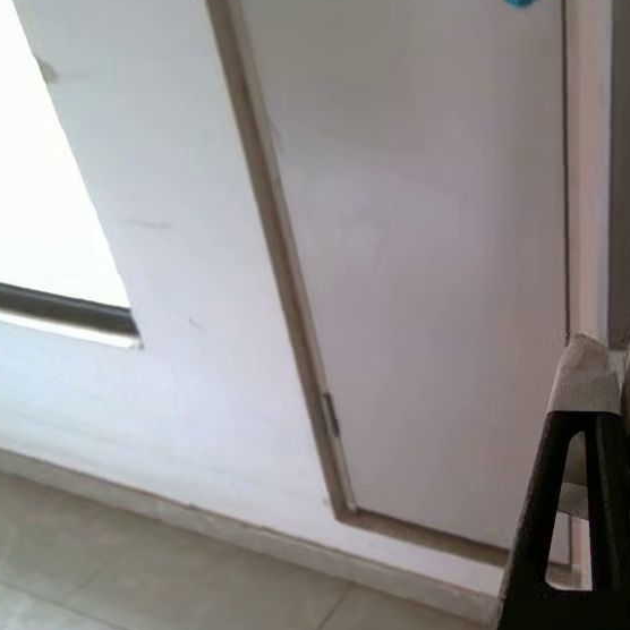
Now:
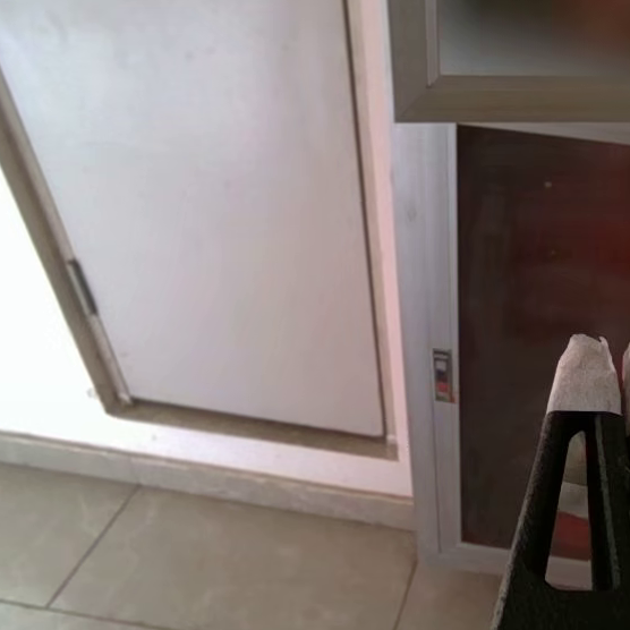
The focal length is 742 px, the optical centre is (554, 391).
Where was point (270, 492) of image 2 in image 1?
[462, 603]
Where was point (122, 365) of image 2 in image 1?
[353, 479]
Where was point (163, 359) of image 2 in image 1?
[386, 478]
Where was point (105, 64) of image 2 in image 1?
[372, 248]
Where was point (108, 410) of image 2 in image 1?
[336, 516]
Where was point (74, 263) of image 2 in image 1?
[327, 395]
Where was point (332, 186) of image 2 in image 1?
[542, 347]
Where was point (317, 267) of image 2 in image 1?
[523, 413]
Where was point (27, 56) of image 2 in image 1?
[317, 242]
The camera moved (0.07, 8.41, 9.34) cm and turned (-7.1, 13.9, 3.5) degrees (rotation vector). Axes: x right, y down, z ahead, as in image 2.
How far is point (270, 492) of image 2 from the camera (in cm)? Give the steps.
In image 1: (462, 603)
Lens distortion: small
With the camera's turn undone = (462, 603) rotated by (7.1, -13.9, -3.5) degrees = (286, 527)
Disparity in y = 527 - 492 = 35 px
Pixels from centre = 527 - 391 = 136 px
Depth = (focal length · move down - pixels from centre · move ahead) / disparity = (742 · 8.41 - 136 · 9.34) / 35 = (6240.22 - 1270.24) / 35 = 4969.98 / 35 = 142.0 cm
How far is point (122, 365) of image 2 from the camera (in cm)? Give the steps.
In image 1: (353, 479)
Lens distortion: small
With the camera's turn undone = (353, 479) rotated by (7.1, -13.9, -3.5) degrees = (148, 410)
Disparity in y = 410 - 365 = 45 px
Pixels from centre = 410 - 391 = 19 px
Depth = (focal length · move down - pixels from centre · move ahead) / disparity = (742 · 8.41 - 19 · 9.34) / 45 = (6240.22 - 177.46) / 45 = 6062.76 / 45 = 134.7 cm
